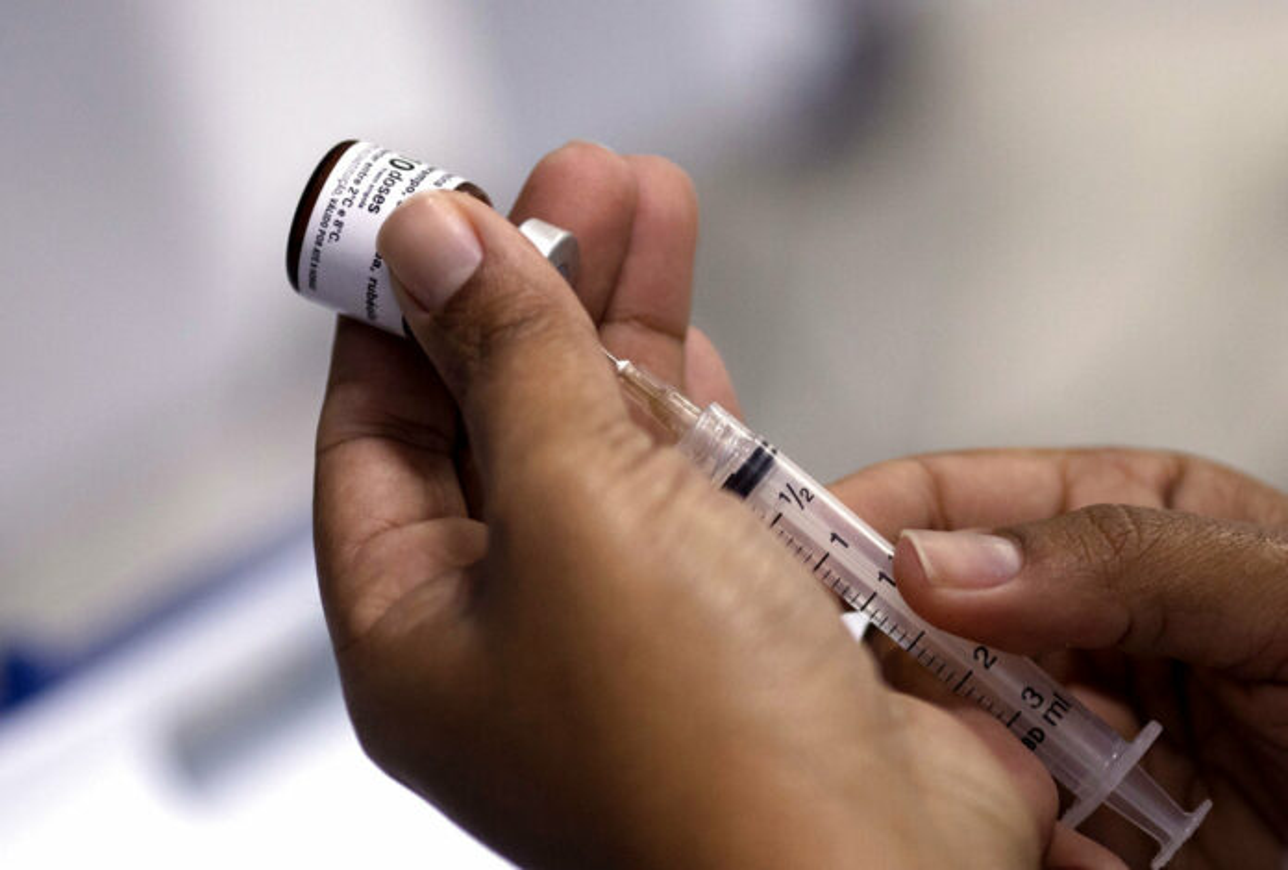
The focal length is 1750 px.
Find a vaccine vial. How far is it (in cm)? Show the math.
Pixel: (354, 228)
Endpoints: (326, 306), (387, 149)
Span in pixels = √((387 - 326)² + (306 - 149)²) = 168 px
Real span ≈ 2.3 cm
Distance = focal length · real span / span in pixels = 1750 · 2.3 / 168 = 24.0 cm
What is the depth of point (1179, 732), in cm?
27.6
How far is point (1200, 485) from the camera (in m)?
0.292
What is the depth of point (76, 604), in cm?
31.9
